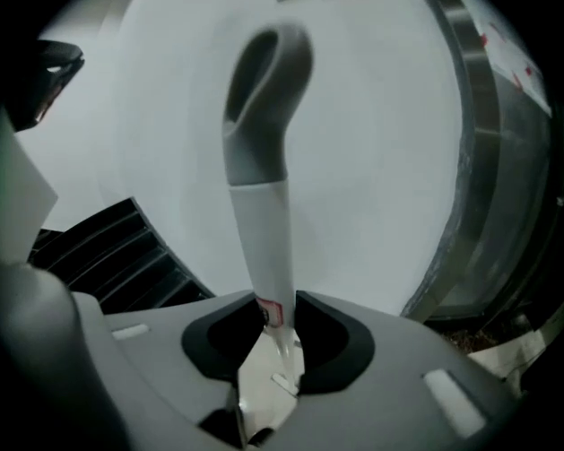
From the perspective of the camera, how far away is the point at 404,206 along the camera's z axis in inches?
7.95

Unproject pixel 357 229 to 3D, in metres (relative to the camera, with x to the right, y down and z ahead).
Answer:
(0.159, 0.008, 0.264)

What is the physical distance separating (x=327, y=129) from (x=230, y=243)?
448mm

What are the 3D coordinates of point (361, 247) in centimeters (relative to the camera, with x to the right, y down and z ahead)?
(18.0, 5.1, 27.8)

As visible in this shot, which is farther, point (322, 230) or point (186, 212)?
point (186, 212)

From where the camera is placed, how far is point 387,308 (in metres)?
0.317

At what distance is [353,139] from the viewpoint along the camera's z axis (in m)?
0.194

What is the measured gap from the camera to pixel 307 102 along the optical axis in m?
0.193

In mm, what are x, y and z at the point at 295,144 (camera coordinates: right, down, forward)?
(26, -157, 240)

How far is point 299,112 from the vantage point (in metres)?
0.206

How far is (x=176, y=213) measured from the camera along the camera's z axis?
57.2 cm

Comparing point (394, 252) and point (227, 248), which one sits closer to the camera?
point (394, 252)

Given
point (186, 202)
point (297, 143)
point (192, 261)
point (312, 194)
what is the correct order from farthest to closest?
point (192, 261)
point (186, 202)
point (312, 194)
point (297, 143)

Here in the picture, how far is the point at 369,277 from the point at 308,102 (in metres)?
0.414

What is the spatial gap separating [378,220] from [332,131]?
0.626 feet

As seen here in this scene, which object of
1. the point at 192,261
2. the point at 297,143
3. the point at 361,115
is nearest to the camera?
the point at 361,115

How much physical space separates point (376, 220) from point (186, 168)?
580 mm

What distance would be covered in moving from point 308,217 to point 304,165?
0.113 metres

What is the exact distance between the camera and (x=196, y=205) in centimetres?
46.6

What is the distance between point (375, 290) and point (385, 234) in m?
0.180

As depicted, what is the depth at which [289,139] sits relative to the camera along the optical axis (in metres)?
0.240

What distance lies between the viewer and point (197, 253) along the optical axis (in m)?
0.641
